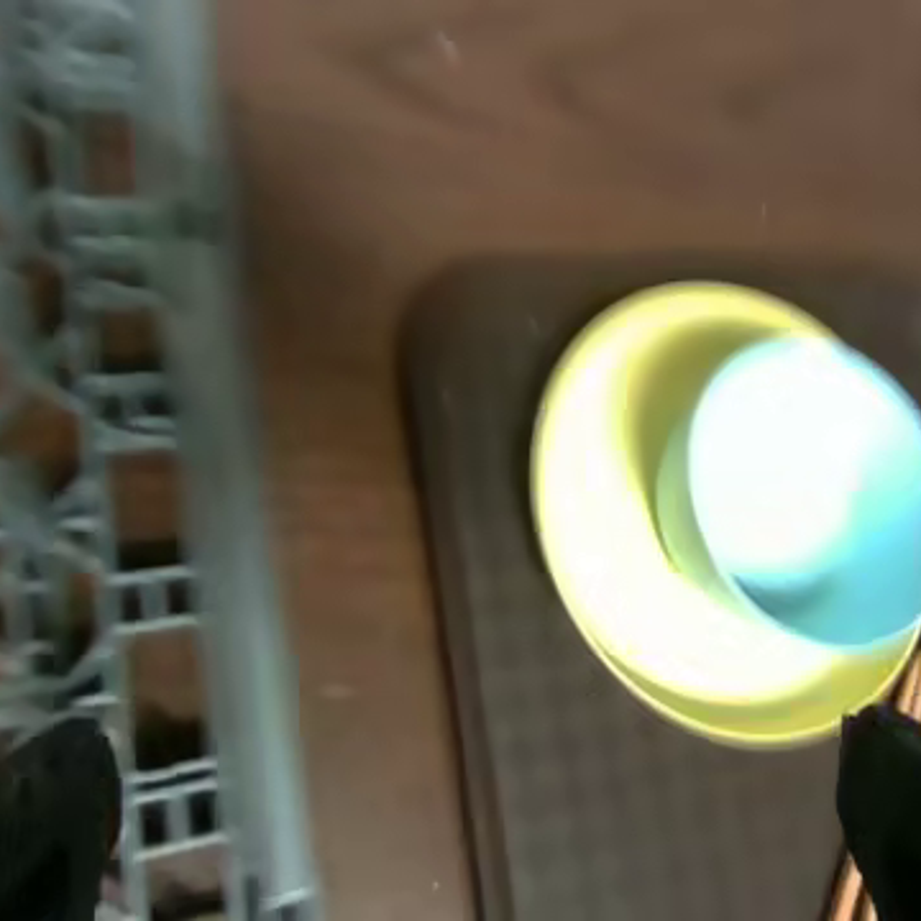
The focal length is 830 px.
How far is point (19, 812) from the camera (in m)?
0.079
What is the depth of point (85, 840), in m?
0.092
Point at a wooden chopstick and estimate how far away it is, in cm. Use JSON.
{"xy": [909, 689], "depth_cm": 35.6}
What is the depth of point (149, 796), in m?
0.255
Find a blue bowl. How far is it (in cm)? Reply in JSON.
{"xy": [817, 482], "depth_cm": 36.3}
